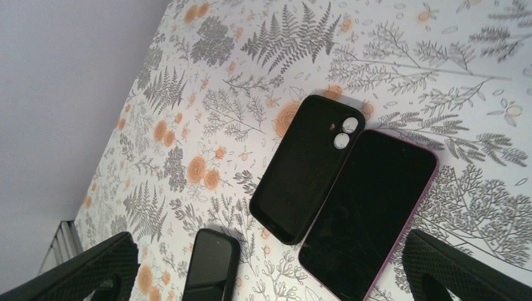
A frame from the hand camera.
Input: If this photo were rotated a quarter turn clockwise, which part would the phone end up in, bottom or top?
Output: Bottom
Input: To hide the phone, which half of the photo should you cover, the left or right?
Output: Right
